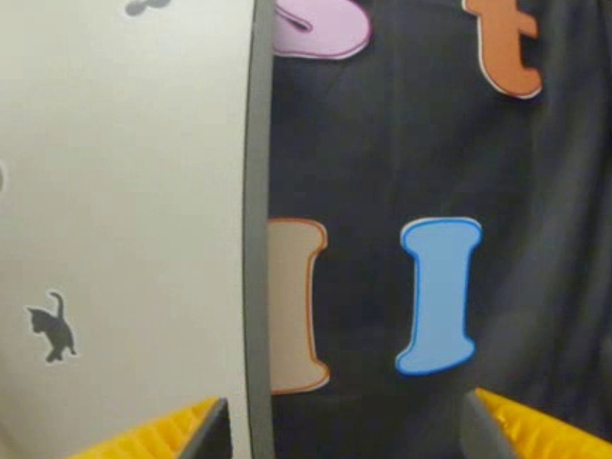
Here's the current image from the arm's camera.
1. Checking: how far is the point at 352,390 from my camera right now (inches)? Tell me briefly.
Maybe 27 in.
2. Estimate depth: the point at 41,235. Report lengths in inches. Tell me briefly.
About 10 in from the camera.
3. how far the point at 352,390 from the point at 41,235
Report lengths in inches. Tell me briefly.
23 in
4. Quick one: depth of the point at 306,335 (inches)? Tell me briefly.
Maybe 26 in.
5. How far away from the viewer does the point at 317,164 sit (inches)? Tell me briefly.
Close to 27 in.
6. Depth of the point at 525,397 from the viewer (inches)? Tell me briefly.
30 in or so.
7. Compute the depth of the point at 523,213 in camera coordinates. Report lengths in inches. Answer in a sentence.
That's 29 in.
8. What's the range from the camera to the point at 341,223 (inches)? Answer in a sentence.
It's about 27 in away.
